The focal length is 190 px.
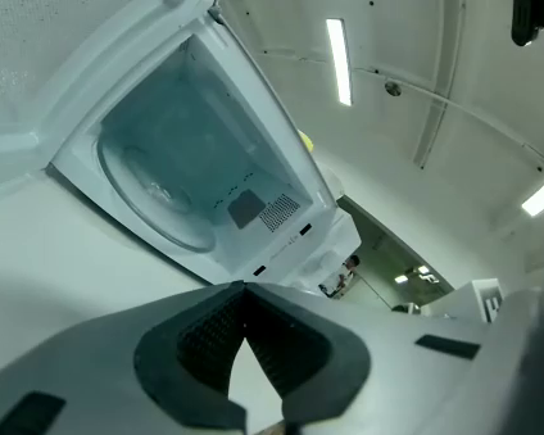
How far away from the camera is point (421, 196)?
9.891 ft

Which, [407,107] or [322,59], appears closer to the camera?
[407,107]

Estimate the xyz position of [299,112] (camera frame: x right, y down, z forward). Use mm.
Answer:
(620, -2150, 3631)

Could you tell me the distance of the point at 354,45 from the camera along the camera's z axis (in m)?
2.120

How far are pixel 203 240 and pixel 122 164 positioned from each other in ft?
0.530

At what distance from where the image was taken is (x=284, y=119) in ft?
0.705

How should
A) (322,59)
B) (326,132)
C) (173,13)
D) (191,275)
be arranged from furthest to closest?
(326,132)
(322,59)
(191,275)
(173,13)

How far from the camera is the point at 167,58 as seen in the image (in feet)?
0.454

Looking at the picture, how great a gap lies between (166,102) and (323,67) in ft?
11.498

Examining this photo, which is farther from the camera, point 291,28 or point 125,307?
point 291,28

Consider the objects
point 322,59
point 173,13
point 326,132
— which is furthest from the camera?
point 326,132

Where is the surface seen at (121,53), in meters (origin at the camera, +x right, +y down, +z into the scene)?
(-0.107, -0.116, 0.082)

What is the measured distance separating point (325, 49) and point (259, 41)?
1750mm

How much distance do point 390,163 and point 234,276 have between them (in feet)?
12.379

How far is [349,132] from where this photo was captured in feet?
11.219

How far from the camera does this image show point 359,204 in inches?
124.02

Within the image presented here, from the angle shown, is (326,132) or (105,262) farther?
(326,132)

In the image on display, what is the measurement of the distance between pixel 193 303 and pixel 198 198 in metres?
0.422

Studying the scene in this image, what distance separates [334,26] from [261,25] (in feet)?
7.738

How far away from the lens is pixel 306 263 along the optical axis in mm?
314

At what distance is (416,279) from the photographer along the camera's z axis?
4.251 m

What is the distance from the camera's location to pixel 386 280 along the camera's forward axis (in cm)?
441.8

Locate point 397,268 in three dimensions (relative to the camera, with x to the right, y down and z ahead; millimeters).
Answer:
(3045, 1312, 4424)
